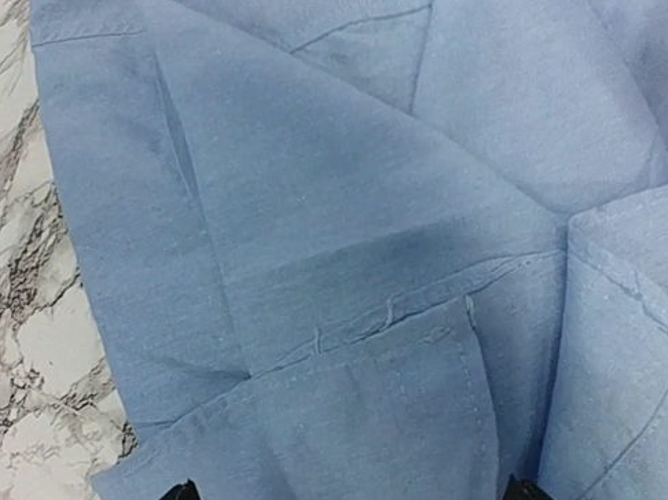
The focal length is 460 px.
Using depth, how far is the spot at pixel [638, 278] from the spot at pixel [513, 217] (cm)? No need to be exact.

4 cm.

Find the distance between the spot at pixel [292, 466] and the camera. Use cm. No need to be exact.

13 cm.

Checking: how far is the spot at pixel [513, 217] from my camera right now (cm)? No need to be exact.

13 cm.

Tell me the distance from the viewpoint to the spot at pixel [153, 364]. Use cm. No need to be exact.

15 cm.

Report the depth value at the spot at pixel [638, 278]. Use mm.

109 mm.

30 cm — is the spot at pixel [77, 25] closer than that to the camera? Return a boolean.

True

